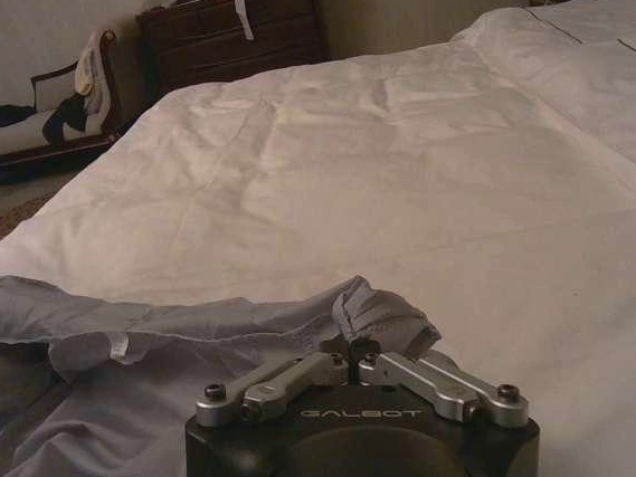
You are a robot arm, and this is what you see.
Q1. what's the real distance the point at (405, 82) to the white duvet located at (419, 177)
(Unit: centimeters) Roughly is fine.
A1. 59cm

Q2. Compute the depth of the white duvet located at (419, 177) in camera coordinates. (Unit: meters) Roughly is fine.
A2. 0.67m

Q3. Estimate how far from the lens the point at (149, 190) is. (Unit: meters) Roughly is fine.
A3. 0.85m

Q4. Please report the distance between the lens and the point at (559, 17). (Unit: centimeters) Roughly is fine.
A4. 116cm

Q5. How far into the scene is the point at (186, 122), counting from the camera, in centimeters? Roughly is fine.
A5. 127cm

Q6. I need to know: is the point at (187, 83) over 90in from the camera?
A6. yep

